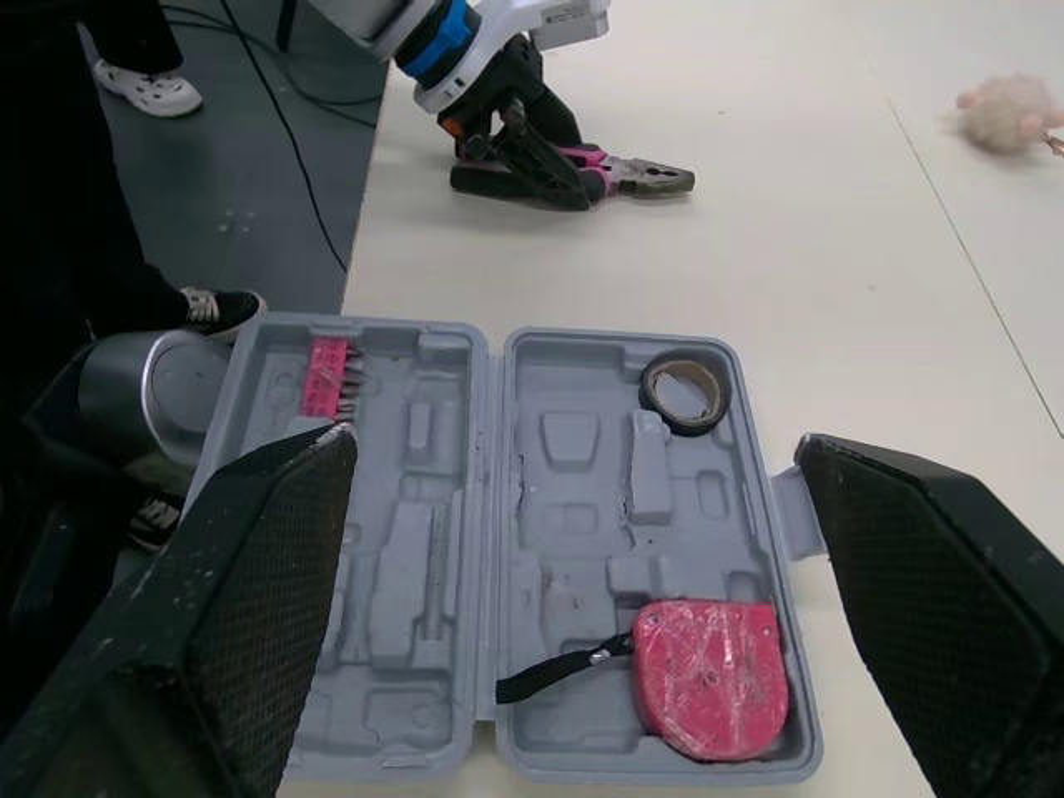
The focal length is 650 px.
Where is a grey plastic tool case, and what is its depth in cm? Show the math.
Pixel: (511, 539)
Opposite edges: (505, 758), (510, 337)
Apparent size = sqrt((510 - 505)^2 + (758 - 337)^2) = 421 px
Actual size ≈ 18.1 cm
Depth = focal length * actual size / apparent size = 650 * 18.1 / 421 = 27.9 cm
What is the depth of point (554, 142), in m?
0.399
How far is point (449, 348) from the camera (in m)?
0.315
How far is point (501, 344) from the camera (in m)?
0.344
